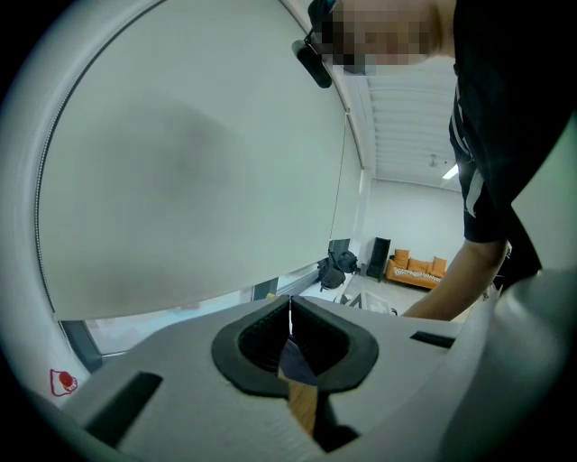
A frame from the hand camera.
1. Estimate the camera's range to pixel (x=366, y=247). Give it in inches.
The depth is 134.2 in.
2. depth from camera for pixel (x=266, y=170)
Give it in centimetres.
Estimated at 53.1 cm.
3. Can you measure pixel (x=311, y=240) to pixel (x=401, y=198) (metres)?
The distance is about 3.788 m.
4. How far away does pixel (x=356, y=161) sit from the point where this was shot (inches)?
85.8 in or so.
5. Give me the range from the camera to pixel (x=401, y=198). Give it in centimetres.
Around 308.0 cm.
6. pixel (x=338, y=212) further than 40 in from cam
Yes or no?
Yes.
